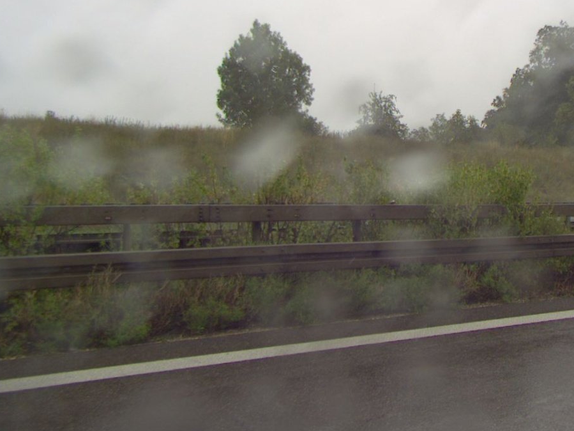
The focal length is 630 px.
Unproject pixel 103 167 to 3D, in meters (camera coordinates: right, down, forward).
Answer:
(-8.74, -2.28, 31.93)

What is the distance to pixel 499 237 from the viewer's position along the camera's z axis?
8.14 meters

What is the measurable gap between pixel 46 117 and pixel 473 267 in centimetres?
3262

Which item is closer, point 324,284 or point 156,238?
point 324,284

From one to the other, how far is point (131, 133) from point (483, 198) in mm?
30522

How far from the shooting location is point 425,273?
7505mm

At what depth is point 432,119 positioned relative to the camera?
47837 millimetres

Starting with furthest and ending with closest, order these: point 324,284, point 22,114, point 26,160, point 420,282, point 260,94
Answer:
point 260,94 → point 22,114 → point 420,282 → point 324,284 → point 26,160

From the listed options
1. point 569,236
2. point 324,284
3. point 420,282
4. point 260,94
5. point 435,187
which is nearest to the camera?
point 324,284

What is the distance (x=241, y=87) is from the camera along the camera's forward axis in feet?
179

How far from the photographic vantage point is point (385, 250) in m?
7.58

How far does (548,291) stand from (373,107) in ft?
222

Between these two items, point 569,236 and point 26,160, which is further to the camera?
point 569,236

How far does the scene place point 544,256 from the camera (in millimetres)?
8526

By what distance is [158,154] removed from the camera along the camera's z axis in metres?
34.7

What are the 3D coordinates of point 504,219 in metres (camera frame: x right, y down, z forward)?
(2.92, 0.06, 8.17)

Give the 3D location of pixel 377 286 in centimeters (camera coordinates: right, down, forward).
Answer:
(106, 80, 731)

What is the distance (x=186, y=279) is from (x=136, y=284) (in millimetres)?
487

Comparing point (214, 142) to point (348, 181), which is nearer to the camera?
point (348, 181)

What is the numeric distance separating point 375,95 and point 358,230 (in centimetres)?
6942

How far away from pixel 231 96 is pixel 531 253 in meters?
46.0

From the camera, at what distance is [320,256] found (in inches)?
286

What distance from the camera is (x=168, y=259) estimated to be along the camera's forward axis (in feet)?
21.8
